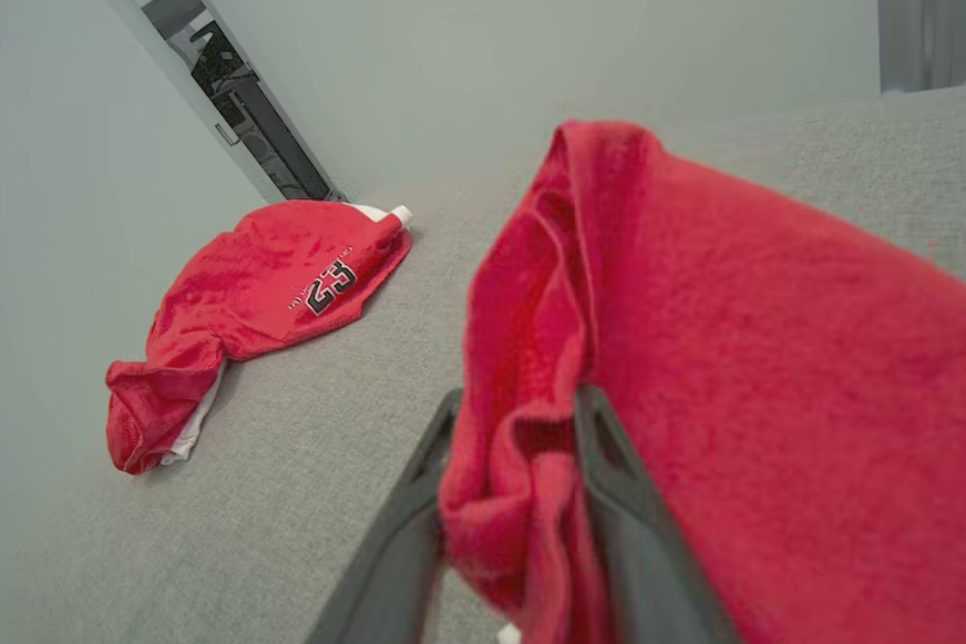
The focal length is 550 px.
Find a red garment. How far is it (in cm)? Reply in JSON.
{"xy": [275, 285], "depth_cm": 46.3}
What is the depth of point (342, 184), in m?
1.140
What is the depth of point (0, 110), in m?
0.650
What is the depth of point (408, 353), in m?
0.292
